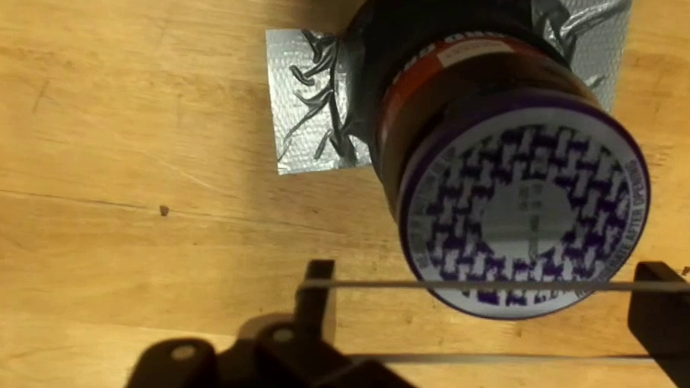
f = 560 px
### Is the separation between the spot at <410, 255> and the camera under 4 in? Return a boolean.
False

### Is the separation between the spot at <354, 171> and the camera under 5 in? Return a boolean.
False

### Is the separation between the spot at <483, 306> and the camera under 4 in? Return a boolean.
False

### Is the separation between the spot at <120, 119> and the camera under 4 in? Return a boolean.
False

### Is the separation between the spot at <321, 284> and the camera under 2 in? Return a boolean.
False

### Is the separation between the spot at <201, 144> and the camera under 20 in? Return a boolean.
True

